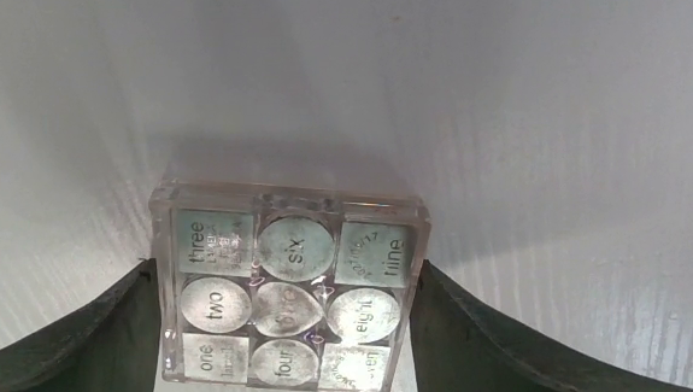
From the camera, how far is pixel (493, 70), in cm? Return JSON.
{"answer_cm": 12.5}
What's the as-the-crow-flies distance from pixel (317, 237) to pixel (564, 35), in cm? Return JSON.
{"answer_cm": 7.3}
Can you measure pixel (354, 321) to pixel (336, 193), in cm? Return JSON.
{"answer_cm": 3.5}
